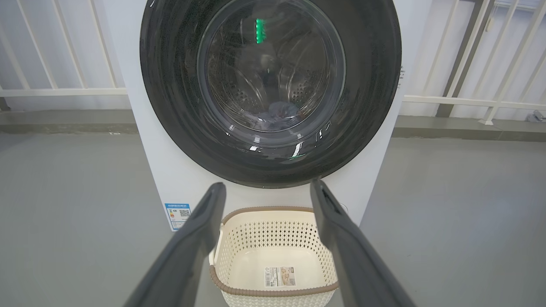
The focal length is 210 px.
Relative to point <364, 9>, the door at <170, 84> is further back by 7 cm.
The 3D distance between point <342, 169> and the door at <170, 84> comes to 43 cm.
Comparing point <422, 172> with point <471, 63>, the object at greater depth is point <471, 63>.
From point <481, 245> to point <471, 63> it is 118 cm.
